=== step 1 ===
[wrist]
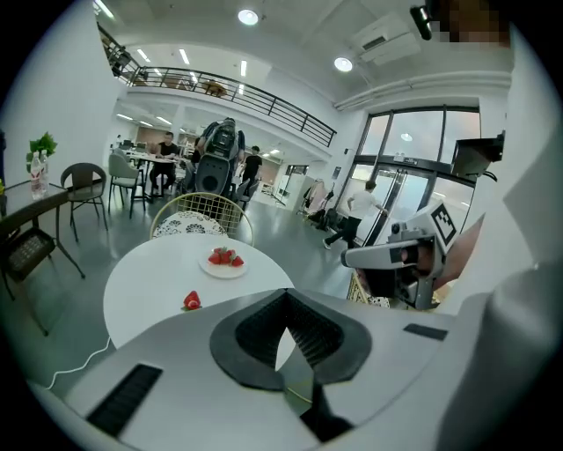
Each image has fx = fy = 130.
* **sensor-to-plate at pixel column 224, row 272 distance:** 0.3 m
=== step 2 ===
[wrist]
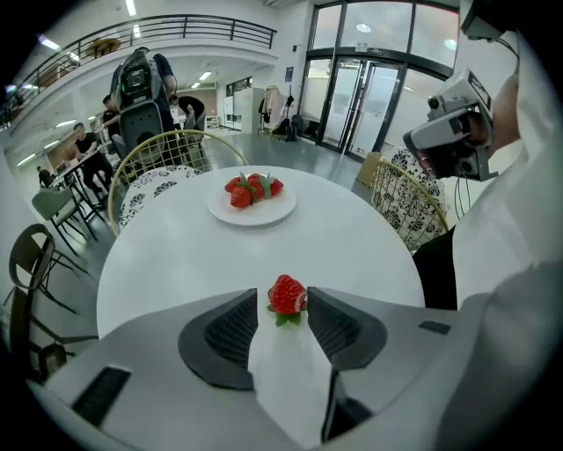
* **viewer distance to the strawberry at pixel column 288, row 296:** 0.1 m
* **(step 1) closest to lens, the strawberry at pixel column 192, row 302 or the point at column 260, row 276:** the strawberry at pixel column 192, row 302
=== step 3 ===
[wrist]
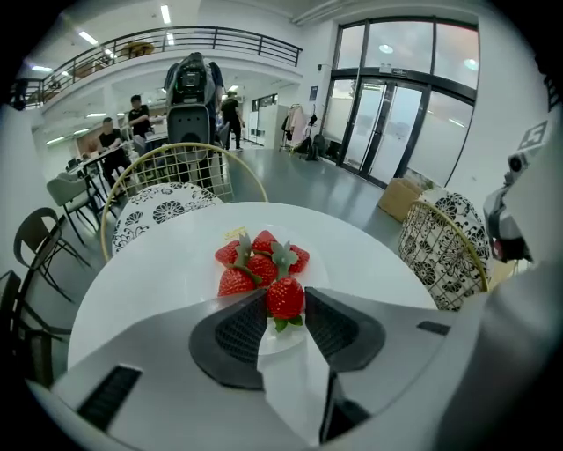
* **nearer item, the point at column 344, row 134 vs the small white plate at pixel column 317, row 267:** the small white plate at pixel column 317, row 267
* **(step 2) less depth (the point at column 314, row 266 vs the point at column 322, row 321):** the point at column 322, row 321
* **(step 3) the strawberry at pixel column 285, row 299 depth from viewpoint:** 0.1 m
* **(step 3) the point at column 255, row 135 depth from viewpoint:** 4.4 m
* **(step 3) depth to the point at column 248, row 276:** 0.1 m
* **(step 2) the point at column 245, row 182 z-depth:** 0.2 m
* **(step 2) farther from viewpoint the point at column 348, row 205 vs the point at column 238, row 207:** the point at column 348, row 205
